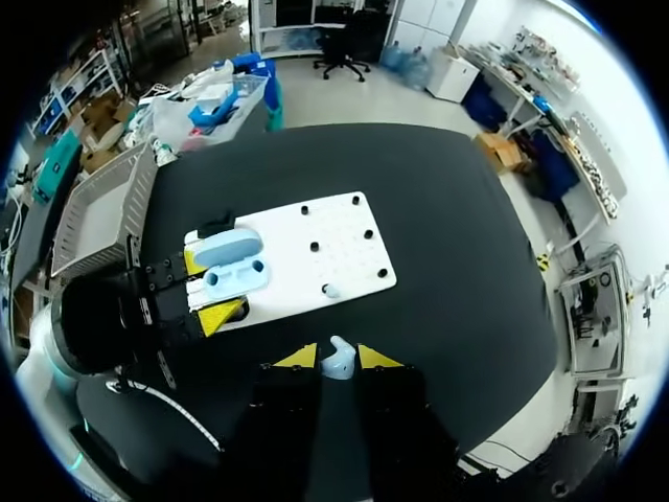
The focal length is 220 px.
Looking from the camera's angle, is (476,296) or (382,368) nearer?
(382,368)

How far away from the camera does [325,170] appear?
1.187ft

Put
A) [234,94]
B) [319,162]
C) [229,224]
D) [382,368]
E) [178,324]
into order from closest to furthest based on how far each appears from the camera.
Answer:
[382,368] < [178,324] < [229,224] < [319,162] < [234,94]

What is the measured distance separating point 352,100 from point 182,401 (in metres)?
2.225

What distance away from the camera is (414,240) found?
1.109 feet

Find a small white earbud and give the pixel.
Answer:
(337, 362)

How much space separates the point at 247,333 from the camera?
26.7cm

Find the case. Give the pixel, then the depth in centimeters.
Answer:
(232,274), 13.4 centimeters

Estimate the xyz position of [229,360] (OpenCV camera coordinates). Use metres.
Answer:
(-0.149, 0.132, 0.251)

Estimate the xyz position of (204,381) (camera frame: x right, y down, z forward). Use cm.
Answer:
(-19.0, 16.7, 23.5)

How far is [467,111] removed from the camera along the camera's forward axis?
1.894m

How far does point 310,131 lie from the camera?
0.396m

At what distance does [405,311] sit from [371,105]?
202.0 cm

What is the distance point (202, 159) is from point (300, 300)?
35.3cm

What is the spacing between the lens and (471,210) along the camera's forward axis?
1.238 feet

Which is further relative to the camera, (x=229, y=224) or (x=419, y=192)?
(x=419, y=192)

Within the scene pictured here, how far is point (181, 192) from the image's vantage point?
0.322 meters

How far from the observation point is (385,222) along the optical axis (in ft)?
1.121

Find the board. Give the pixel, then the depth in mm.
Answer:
(345, 235), 317 mm

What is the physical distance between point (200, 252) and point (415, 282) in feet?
0.932
